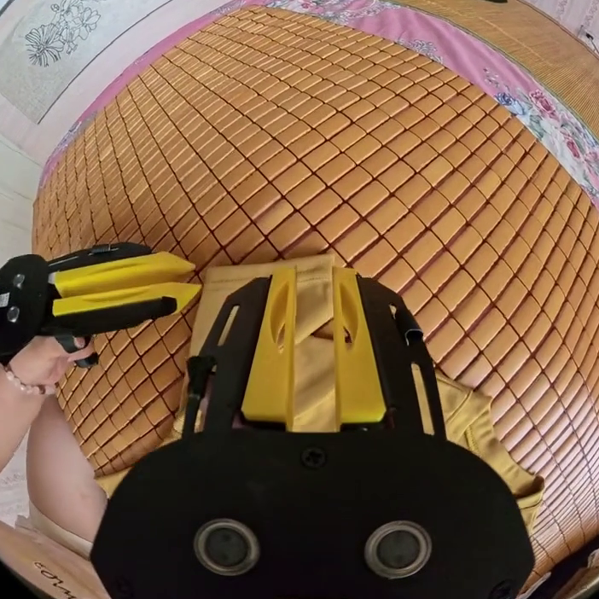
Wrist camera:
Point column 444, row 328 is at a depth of 17.1 cm.
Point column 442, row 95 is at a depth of 18.1 cm.
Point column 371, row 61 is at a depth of 20.4 cm.
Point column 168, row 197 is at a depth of 23.8 cm.
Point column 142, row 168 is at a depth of 25.9 cm.
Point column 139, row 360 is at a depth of 22.5 cm.
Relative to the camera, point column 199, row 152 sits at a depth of 23.6 cm.
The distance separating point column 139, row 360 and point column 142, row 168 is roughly 24.8 cm.
